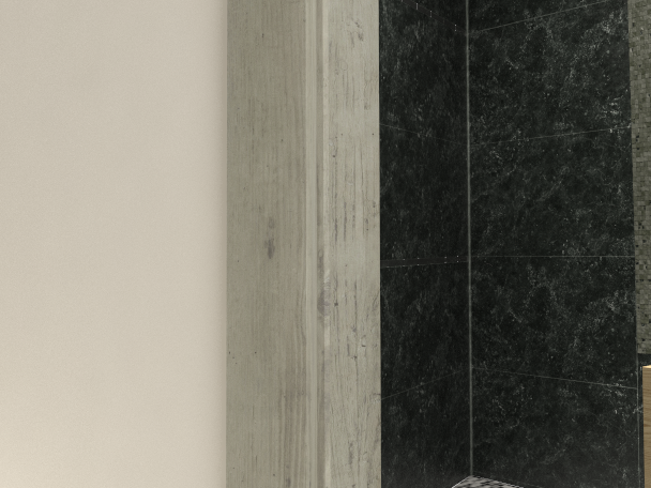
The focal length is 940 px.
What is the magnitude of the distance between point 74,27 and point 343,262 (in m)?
0.65

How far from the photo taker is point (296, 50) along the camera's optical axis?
51.7 inches

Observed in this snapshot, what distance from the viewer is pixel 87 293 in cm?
161

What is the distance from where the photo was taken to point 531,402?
427 cm

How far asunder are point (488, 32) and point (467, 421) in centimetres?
190

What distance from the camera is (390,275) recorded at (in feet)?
12.7

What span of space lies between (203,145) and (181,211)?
11cm

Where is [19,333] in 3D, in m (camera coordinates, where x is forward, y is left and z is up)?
(1.72, 0.49, -0.15)

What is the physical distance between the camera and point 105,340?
5.20 ft

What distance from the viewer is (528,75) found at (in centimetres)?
426

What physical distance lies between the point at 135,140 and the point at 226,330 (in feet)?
1.13

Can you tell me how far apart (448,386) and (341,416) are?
124 inches

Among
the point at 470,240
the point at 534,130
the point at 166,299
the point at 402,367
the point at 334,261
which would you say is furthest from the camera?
the point at 470,240

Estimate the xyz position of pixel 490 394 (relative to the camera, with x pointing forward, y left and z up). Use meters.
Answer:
(4.50, -0.79, -0.73)

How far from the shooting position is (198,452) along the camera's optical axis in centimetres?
145

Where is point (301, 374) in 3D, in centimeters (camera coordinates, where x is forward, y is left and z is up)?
(131, 3, -17)

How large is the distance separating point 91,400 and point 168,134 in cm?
44

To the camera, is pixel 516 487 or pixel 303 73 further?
pixel 516 487

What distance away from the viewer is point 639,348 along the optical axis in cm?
373

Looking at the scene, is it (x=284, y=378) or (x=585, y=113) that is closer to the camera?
(x=284, y=378)

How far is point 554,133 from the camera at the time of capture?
412cm

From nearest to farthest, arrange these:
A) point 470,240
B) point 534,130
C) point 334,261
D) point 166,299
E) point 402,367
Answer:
point 334,261
point 166,299
point 402,367
point 534,130
point 470,240

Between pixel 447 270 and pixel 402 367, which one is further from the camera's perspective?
pixel 447 270
